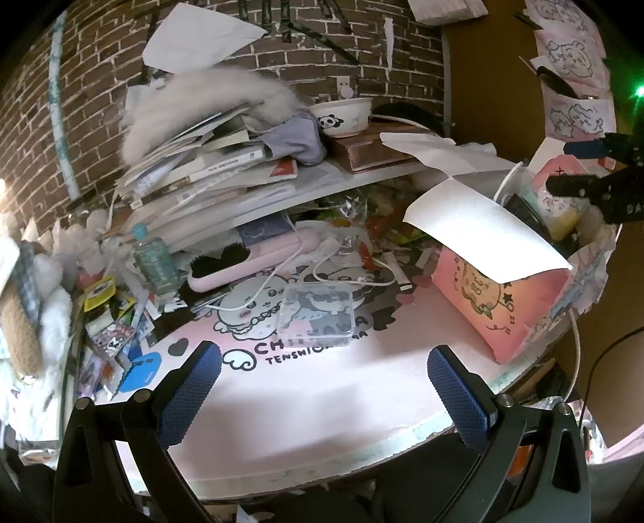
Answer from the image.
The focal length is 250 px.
[request] Depth of the pink desk mat at (322, 402) from the viewer in centimetres?
[reply] The depth is 19.6 cm.
[request] distance from camera to the spot at (405, 356) in centimetres?
[reply] Looks like 22.3 cm.
[request] Depth of the spot at (493, 109) minus depth of the open pink box at (498, 310) in centimetres?
[reply] Something like 23.0 cm.
[request] Which one's nearer, the pink hairbrush at (249, 261) or the spot at (298, 67)?
[reply] Closer: the pink hairbrush at (249, 261)
[request] Compute the depth of the spot at (400, 207) in camera coordinates. I need it in centimetres.
[reply] Roughly 41.4 cm from the viewpoint.
[request] how far between the pink desk mat at (322, 402) and the open pink box at (498, 310)
I need it in centimetres.
[reply] I get 18.4 cm.
